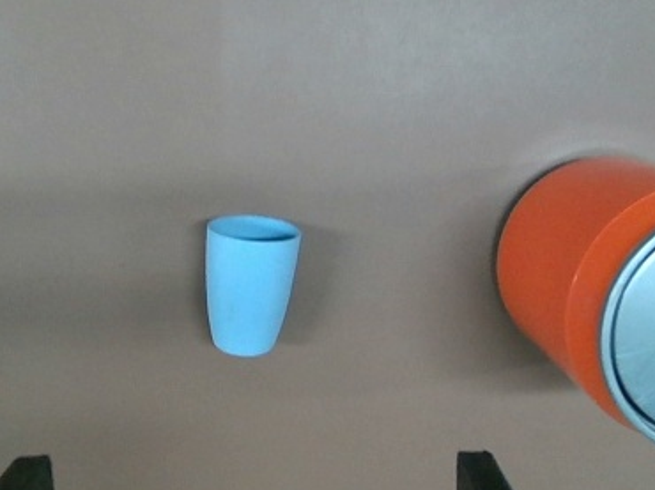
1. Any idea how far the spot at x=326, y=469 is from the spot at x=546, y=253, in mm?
About 305 mm.
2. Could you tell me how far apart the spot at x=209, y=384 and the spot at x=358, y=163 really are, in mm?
About 246 mm.
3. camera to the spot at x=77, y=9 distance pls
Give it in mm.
About 558 mm.
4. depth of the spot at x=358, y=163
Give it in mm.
About 595 mm.
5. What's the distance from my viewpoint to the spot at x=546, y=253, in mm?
About 506 mm.
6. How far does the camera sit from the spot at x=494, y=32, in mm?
About 572 mm.
